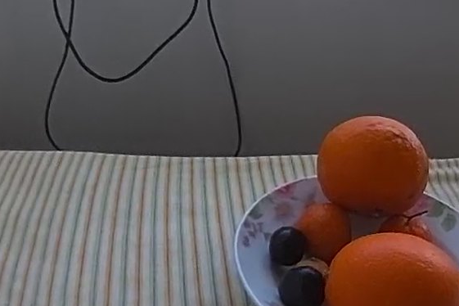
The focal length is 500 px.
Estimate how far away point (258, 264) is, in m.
0.297
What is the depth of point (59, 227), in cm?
33.2
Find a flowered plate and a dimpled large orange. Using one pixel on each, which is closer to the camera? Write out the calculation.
Flowered plate: at (273, 210), depth ≈ 33.6 cm
Dimpled large orange: at (373, 166), depth ≈ 30.0 cm
Comparison: 30.0 < 33.6
Answer: dimpled large orange
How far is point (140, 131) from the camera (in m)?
0.608
